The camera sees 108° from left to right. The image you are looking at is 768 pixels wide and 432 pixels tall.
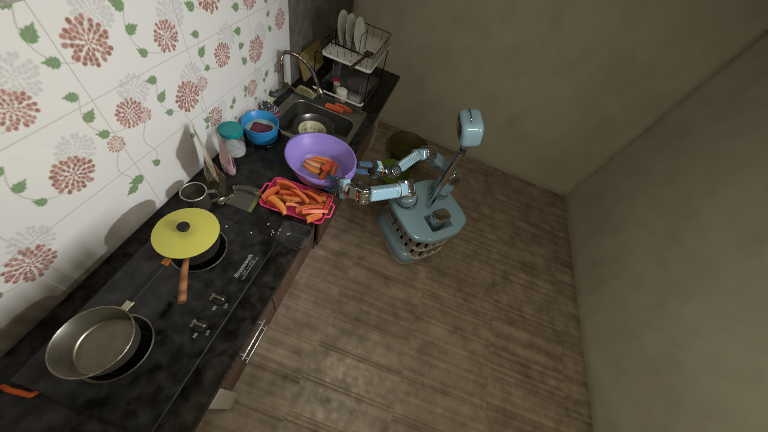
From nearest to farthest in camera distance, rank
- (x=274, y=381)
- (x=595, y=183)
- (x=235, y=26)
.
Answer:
(x=235, y=26)
(x=274, y=381)
(x=595, y=183)

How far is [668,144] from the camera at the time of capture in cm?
226.8

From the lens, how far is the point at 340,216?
245.0cm

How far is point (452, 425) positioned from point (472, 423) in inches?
5.52

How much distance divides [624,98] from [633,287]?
1590 mm

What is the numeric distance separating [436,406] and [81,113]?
219.5 cm

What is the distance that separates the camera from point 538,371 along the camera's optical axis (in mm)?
2097

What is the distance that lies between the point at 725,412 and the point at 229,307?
7.716 ft

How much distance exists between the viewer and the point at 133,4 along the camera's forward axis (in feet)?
2.802

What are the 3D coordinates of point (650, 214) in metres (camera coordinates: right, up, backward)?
(2.061, 0.012, -2.180)

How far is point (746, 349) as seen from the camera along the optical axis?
1395 mm

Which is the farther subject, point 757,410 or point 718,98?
point 718,98

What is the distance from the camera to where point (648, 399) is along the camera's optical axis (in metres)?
1.713

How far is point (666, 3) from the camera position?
1.932 meters

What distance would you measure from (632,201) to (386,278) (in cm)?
217.9

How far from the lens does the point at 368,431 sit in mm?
1660

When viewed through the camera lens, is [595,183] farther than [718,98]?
Yes

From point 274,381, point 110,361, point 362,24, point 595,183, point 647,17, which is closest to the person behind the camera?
point 110,361

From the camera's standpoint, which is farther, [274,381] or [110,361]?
[274,381]

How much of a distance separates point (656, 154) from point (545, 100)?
0.987 m

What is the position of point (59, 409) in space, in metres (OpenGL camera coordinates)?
(-0.980, -0.584, -0.851)

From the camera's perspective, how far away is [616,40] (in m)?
2.154

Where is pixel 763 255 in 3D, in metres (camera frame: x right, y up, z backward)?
(1.978, -0.206, -1.470)
